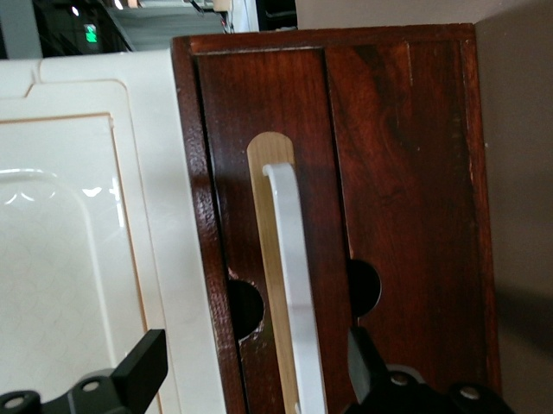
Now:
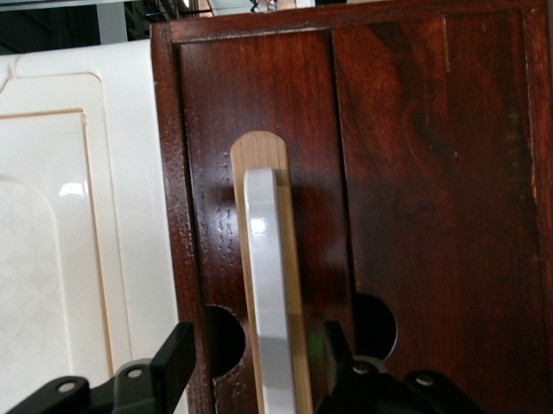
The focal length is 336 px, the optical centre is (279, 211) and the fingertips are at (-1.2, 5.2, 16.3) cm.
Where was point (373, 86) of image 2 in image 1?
[358, 96]
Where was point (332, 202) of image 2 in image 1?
[329, 188]
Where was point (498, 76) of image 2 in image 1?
[445, 89]
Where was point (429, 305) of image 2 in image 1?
[403, 264]
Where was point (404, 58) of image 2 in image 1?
[380, 74]
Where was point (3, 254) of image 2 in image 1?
[36, 249]
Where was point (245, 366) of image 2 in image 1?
[265, 327]
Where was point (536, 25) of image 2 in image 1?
[469, 52]
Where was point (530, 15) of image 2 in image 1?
[465, 45]
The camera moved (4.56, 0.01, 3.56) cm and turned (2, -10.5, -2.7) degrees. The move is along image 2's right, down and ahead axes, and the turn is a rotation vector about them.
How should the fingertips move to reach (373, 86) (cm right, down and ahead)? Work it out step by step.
Same point in image 1: (358, 96)
Lens distortion: small
Corrected for the turn = (358, 96) rotated by (-2, 10.5, 2.7) degrees = (431, 108)
Shift in x = 431 - 373 = 58 px
Pixels from centre = 431 - 279 = 152 px
Depth = (focal length * move right - pixels from centre * move ahead) / shift = (336 * 4.56 - 152 * 3.56) / 58 = (1532.16 - 541.12) / 58 = 991.04 / 58 = 17.1 cm
Right of the camera = (x - centre x) * depth / focal length = (373 - 279) * 17.1 / 336 = 4.8 cm
Down from the camera = (y - centre y) * depth / focal length = (86 - 211) * 17.1 / 336 = -6.4 cm
From the fingertips = (right, down, depth) - fingertips = (4.8, -6.4, 17.1) - (-1.2, 5.2, 16.3) = (6.0, -11.6, 0.8) cm
Between the fingers? no
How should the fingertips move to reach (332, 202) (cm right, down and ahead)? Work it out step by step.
Same point in image 1: (329, 188)
Lens distortion: small
Corrected for the turn = (329, 188) rotated by (-2, 10.5, 2.7) degrees = (395, 203)
Shift in x = 395 - 332 = 63 px
Pixels from centre = 395 - 279 = 116 px
Depth = (focal length * move right - pixels from centre * move ahead) / shift = (336 * 4.56 - 116 * 3.56) / 63 = (1532.16 - 412.96) / 63 = 1119.2 / 63 = 17.8 cm
Right of the camera = (x - centre x) * depth / focal length = (332 - 279) * 17.8 / 336 = 2.8 cm
Down from the camera = (y - centre y) * depth / focal length = (202 - 211) * 17.8 / 336 = -0.5 cm
From the fingertips = (right, down, depth) - fingertips = (2.8, -0.5, 17.8) - (-1.2, 5.2, 16.3) = (4.0, -5.7, 1.5) cm
Between the fingers? no
